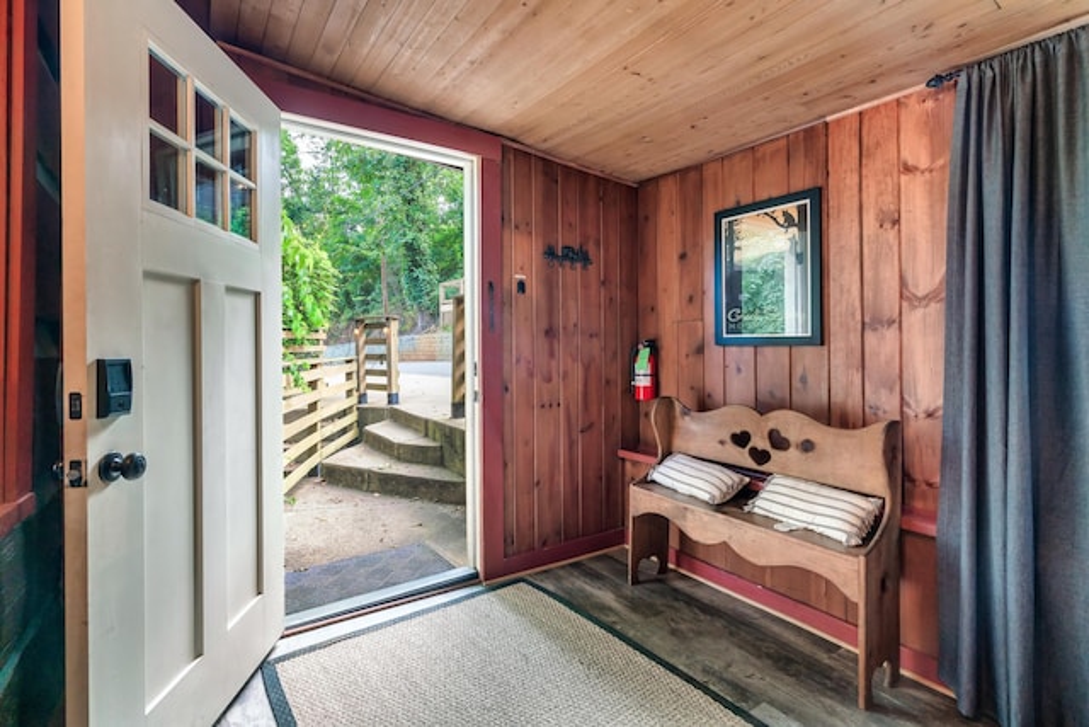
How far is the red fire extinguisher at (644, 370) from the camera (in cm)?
294.1
